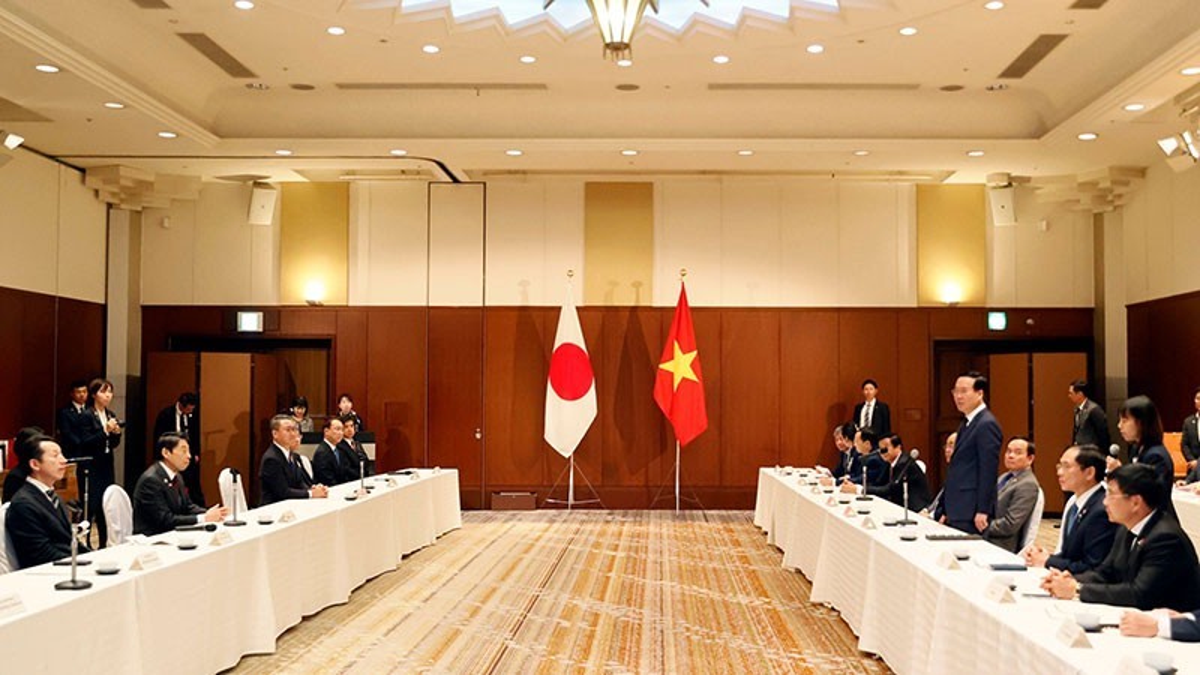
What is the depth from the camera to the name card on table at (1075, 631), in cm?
345.1
